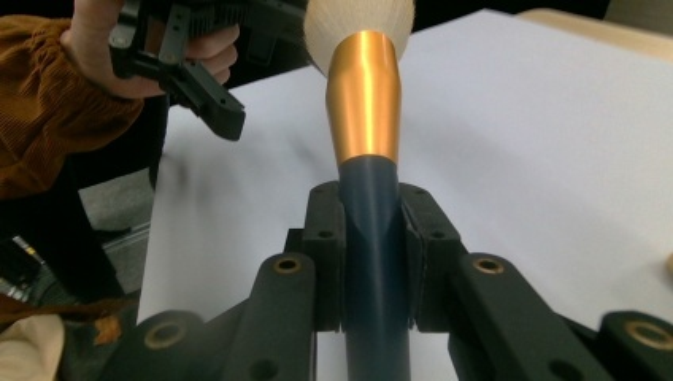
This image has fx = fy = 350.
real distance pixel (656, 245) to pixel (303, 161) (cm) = 25
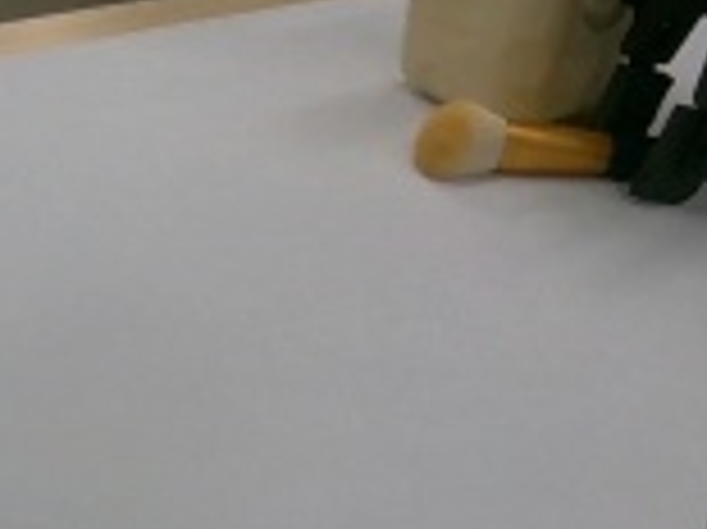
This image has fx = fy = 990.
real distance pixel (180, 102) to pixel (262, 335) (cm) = 18
